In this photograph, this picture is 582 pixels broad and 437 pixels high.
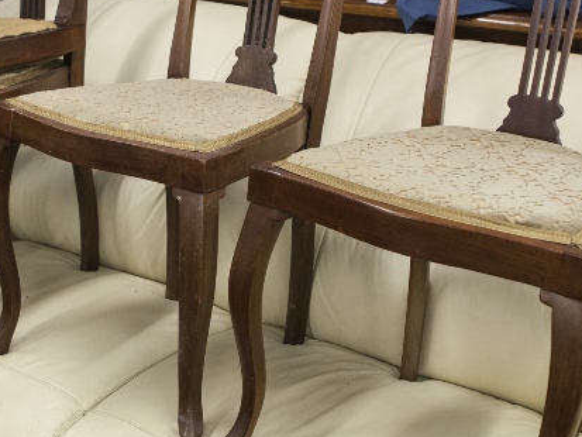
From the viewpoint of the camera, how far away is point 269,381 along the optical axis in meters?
1.55

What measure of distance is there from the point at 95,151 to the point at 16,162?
773 mm

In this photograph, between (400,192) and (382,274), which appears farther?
(382,274)

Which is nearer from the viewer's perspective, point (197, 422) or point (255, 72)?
point (197, 422)

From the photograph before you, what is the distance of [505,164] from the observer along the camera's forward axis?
4.03 ft

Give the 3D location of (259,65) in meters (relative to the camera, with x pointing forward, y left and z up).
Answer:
(1.69, 0.06, 0.27)

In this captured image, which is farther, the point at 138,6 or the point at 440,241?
the point at 138,6

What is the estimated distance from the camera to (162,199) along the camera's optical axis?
1857 mm

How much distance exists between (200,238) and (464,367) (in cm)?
49

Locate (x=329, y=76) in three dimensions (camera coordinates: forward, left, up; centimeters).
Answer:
(160, -6, 23)

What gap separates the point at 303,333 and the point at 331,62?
1.55ft

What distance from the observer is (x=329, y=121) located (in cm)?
173

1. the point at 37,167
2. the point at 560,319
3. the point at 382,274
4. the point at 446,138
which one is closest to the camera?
the point at 560,319

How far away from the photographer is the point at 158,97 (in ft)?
5.03

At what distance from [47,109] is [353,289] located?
1.92 feet

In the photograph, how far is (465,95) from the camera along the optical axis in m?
1.60

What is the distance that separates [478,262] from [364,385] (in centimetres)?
52

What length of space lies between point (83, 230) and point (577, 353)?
1149 mm

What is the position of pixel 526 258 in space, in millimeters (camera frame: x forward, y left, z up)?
(1062, -251, -42)

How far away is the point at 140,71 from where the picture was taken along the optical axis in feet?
6.47

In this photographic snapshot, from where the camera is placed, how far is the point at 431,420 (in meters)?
1.46

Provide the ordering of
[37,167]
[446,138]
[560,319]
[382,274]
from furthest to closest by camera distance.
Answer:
1. [37,167]
2. [382,274]
3. [446,138]
4. [560,319]

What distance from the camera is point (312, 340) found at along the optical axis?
172 cm
